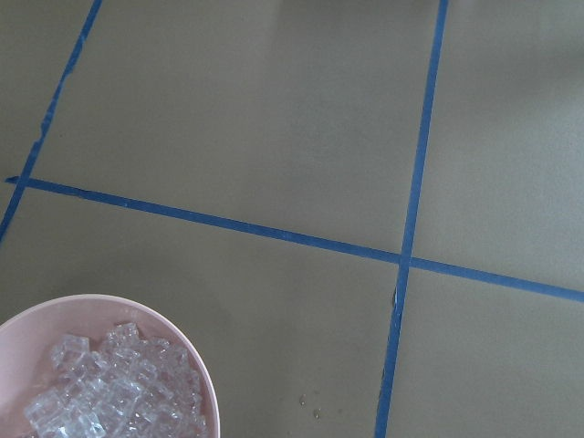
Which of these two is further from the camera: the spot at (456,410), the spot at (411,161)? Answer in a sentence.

Seen from the camera, of the spot at (456,410) and the spot at (411,161) the further one is the spot at (411,161).

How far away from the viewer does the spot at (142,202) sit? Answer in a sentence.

In camera coordinates, the spot at (142,202) has a depth of 44 cm.

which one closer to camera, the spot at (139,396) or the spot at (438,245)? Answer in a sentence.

Between the spot at (438,245) and the spot at (139,396), the nearer to the camera turns out to be the spot at (139,396).

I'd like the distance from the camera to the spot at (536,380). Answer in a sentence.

Seen from the camera, the spot at (536,380) lies at a depth of 39 cm.

